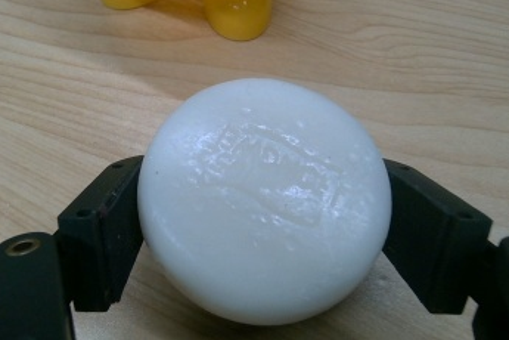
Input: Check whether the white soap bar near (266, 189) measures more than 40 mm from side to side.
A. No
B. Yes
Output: B. Yes
